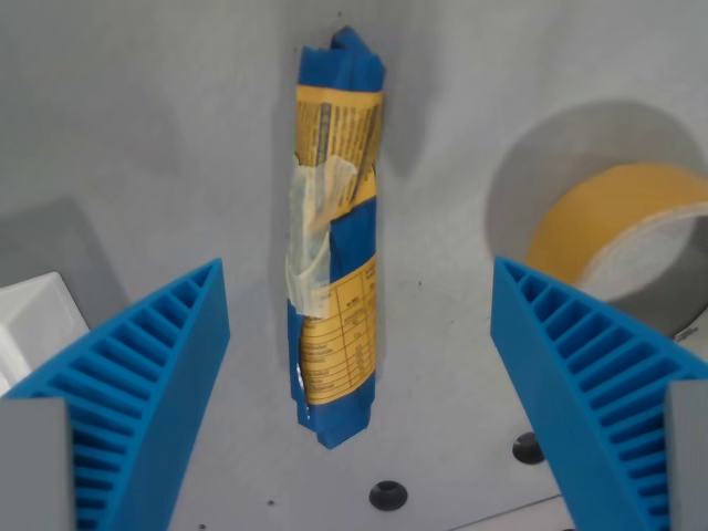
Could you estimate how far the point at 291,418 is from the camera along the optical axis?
0.986 ft

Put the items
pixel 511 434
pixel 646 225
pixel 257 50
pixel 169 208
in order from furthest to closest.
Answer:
pixel 511 434 → pixel 169 208 → pixel 257 50 → pixel 646 225

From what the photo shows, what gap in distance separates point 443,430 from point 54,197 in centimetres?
19.0

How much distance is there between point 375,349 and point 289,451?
0.067 m

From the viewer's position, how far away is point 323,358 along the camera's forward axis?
24.8 centimetres

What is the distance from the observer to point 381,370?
0.954 ft

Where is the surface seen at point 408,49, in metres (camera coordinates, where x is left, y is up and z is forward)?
(-0.018, 0.079, 0.238)

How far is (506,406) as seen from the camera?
299 mm

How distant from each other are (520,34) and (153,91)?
5.21 inches

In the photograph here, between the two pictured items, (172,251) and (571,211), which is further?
(172,251)

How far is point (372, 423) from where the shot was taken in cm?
30.2

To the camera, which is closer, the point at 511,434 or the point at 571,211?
the point at 571,211

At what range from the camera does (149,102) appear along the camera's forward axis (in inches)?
9.63

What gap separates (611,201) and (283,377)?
15.1 cm

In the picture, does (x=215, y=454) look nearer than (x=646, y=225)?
No

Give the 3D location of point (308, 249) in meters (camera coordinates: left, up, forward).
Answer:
(0.017, 0.008, 0.228)

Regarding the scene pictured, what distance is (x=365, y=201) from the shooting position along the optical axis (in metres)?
0.247

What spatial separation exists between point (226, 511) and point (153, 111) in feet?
0.621

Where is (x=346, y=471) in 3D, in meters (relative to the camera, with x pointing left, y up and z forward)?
(0.005, -0.093, 0.313)

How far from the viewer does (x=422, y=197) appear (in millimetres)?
260

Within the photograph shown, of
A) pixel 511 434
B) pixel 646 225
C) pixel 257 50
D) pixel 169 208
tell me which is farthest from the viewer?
pixel 511 434

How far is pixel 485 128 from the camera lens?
9.83 inches

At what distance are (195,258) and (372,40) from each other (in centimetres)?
10.9
